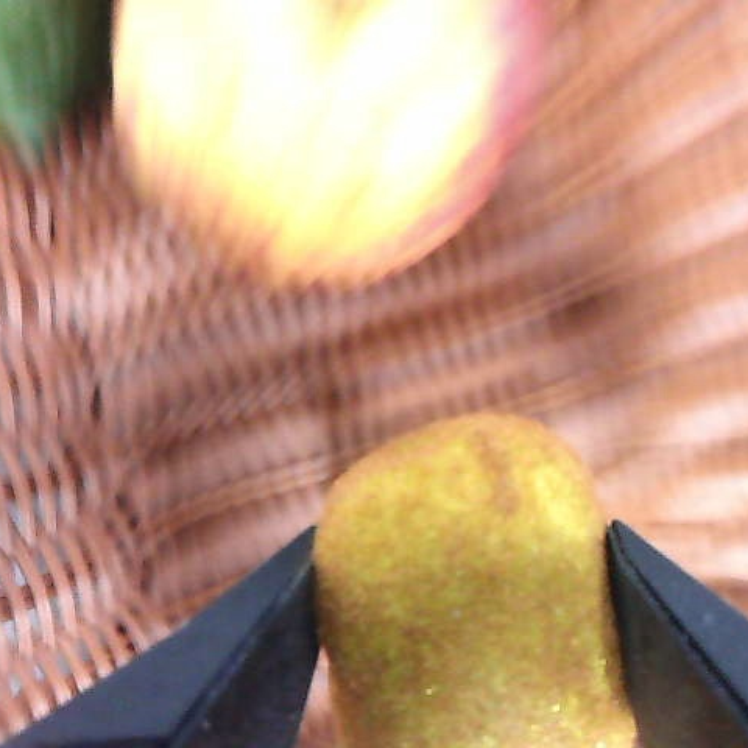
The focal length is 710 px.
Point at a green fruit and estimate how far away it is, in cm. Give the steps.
Position in the image: (468, 630)
Endpoints: (319, 615), (607, 573)
Size in pixels = sqrt((607 - 319)**2 + (615 - 573)**2) = 291 px
Physical size ~ 4.5 cm
Depth = focal length * physical size / size in pixels = 710 * 4.5 / 291 = 11.0 cm
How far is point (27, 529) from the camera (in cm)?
15.9
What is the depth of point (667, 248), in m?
0.171
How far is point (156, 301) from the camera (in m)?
0.178
